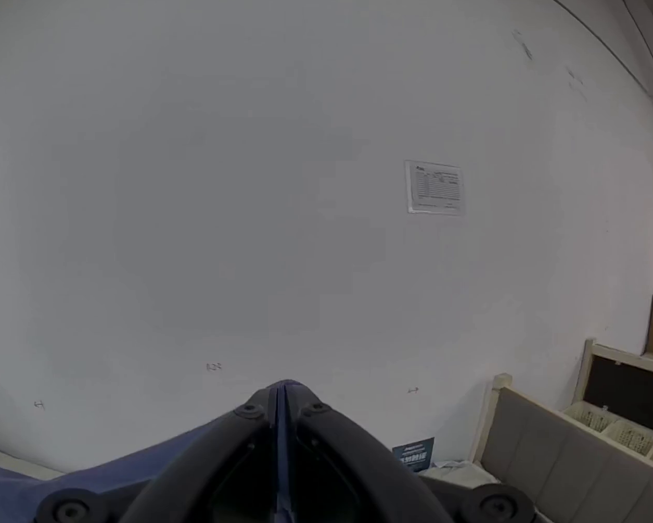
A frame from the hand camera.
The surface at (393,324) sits 86.2 cm from the camera.
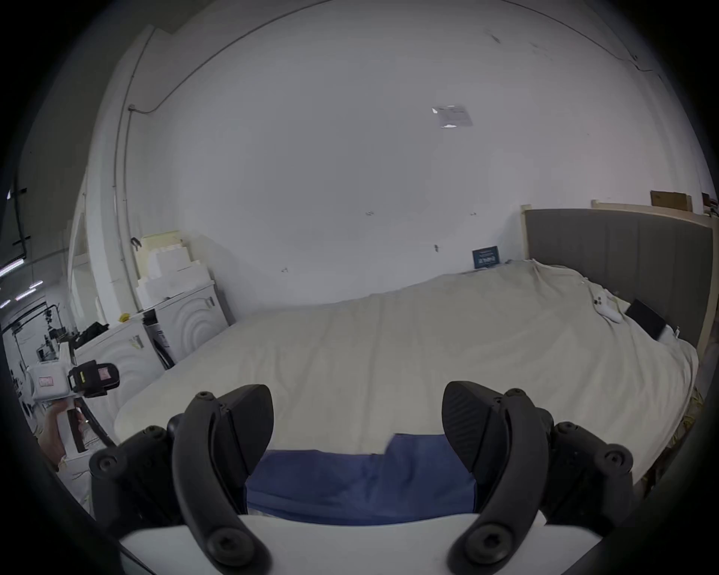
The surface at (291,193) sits 123.0 cm from the camera.
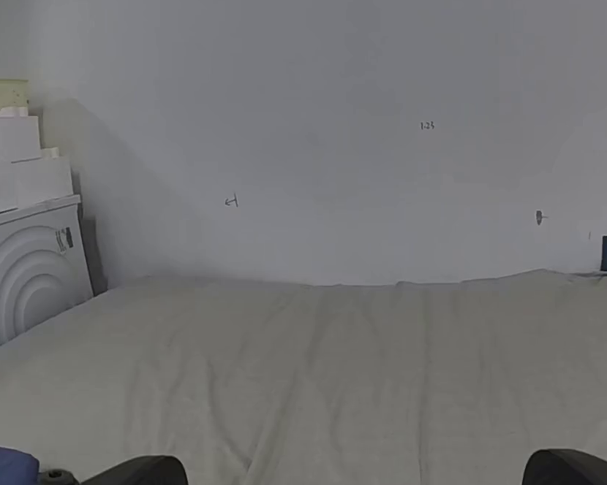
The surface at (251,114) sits 130.9 cm from the camera.
